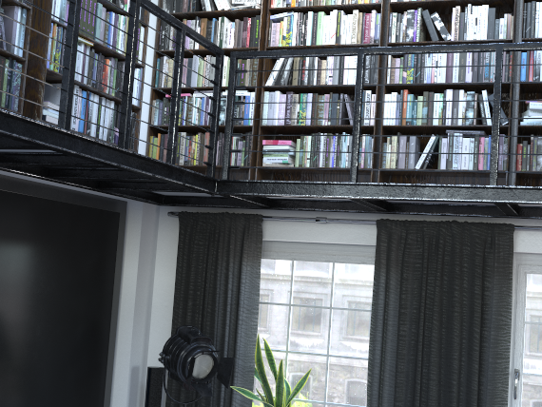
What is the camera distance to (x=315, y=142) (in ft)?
19.3

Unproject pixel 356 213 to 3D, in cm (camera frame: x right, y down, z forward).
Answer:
(61, 7, 599)

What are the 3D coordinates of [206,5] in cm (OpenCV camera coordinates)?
(-47, -148, 633)

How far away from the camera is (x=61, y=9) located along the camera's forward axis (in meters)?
4.93

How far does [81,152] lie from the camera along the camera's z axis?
159 inches

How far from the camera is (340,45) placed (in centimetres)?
586

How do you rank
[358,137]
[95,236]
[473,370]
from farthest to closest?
[95,236] > [473,370] > [358,137]

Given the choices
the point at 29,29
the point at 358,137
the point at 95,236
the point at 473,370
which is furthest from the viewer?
the point at 95,236

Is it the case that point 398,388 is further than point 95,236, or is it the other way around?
point 95,236

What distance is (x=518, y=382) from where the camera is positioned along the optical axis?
5548 mm

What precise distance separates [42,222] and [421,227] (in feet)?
8.18

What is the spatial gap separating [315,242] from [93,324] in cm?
168

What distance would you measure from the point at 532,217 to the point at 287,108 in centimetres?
185

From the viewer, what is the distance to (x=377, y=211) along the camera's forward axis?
584cm

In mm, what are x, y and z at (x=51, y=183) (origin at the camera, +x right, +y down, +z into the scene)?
(-1375, -128, 5388)

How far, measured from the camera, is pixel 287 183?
519 centimetres

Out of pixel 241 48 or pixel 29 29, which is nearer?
pixel 29 29

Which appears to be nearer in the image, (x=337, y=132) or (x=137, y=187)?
(x=137, y=187)

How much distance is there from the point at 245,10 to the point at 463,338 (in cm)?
280

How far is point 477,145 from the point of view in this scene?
5.46 m

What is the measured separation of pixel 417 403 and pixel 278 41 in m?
2.72

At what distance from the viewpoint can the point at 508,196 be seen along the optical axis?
4.70 meters

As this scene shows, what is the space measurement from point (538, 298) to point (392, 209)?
3.79 feet
